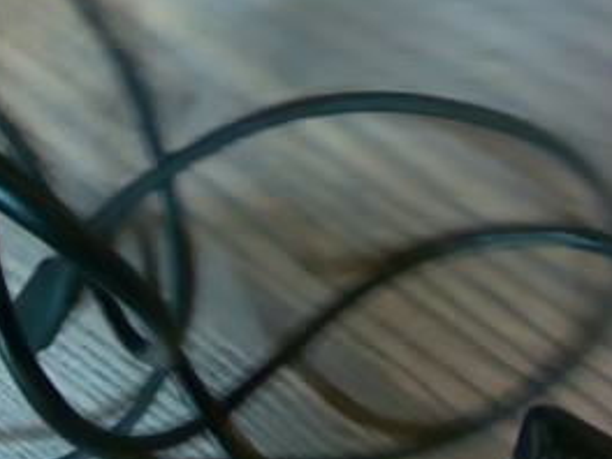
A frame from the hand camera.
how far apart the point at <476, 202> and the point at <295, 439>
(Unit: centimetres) about 8.0 centimeters
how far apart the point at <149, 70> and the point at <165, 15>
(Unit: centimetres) about 1.5 centimeters
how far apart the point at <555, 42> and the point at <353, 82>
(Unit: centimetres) about 4.8 centimeters
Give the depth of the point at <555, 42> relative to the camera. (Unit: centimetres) about 19.2 centimeters
